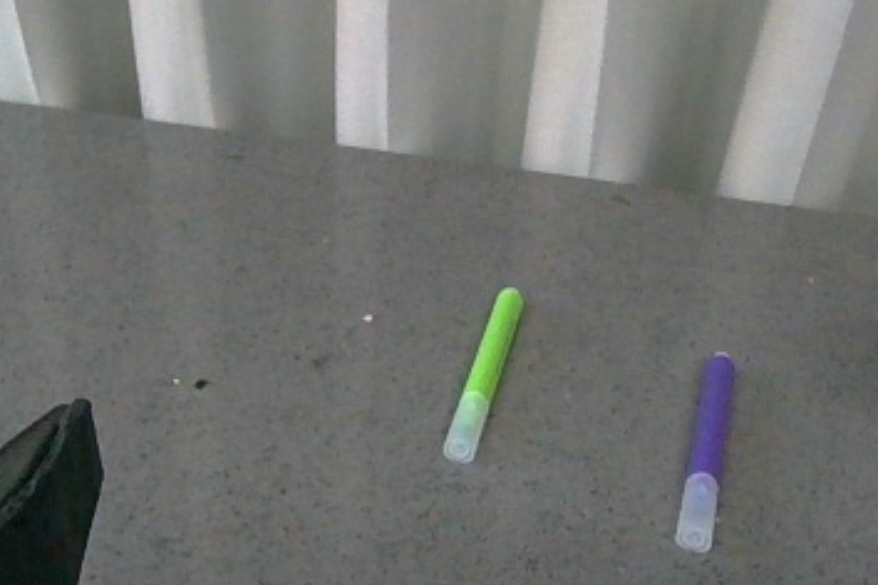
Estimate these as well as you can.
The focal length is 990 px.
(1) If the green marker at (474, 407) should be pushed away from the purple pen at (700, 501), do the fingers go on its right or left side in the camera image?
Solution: right
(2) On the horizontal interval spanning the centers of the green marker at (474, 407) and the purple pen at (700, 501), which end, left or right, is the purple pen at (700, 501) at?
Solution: right
